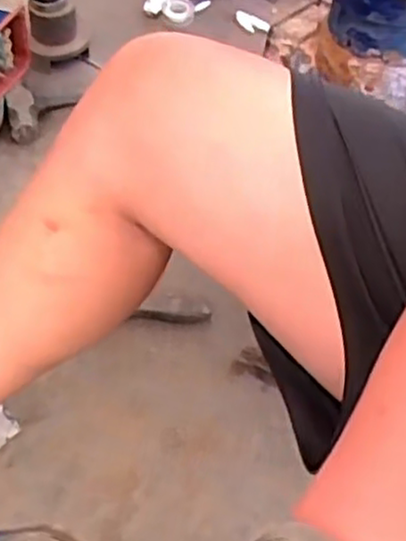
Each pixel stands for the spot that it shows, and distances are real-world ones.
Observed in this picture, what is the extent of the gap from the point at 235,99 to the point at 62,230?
0.581ft

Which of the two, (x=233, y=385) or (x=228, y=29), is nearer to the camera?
(x=233, y=385)

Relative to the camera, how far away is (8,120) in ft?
3.599

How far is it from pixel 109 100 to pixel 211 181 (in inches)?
3.81

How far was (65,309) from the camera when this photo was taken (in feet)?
1.919

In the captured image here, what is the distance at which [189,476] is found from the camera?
833 mm

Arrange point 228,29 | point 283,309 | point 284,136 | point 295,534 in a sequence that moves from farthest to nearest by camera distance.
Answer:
point 228,29 → point 283,309 → point 284,136 → point 295,534

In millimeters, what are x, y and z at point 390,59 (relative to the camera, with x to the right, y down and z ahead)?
(214, -243, 815)

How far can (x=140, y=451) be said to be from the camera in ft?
2.758

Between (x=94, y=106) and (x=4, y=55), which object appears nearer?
(x=94, y=106)

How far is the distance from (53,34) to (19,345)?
30.39 inches

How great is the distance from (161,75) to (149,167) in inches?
2.59

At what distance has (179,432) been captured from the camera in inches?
33.57

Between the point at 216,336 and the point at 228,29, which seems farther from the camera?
the point at 228,29

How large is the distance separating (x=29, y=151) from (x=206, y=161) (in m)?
0.677

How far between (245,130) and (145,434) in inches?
19.03

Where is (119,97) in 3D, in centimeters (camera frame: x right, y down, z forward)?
(-6.0, -12.5, 49.7)

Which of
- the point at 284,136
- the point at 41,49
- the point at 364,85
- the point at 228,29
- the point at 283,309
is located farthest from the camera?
the point at 228,29

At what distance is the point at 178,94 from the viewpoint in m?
0.480

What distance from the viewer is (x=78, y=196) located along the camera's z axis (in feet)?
1.765

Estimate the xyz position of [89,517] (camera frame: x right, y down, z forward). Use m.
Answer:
(-0.124, 0.266, 0.786)

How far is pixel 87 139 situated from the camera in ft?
1.703

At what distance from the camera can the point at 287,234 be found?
47.7 centimetres
